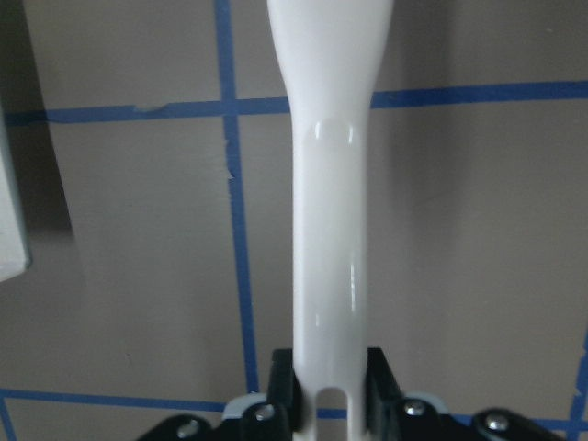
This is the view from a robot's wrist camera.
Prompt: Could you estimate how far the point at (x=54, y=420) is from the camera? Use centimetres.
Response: 38

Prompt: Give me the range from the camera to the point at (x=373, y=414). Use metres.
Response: 0.13

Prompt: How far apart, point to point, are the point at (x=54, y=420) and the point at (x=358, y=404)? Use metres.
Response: 0.37

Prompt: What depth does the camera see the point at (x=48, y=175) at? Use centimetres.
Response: 31

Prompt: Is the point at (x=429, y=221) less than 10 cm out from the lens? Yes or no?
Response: No

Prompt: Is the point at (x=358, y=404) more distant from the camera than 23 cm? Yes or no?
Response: No

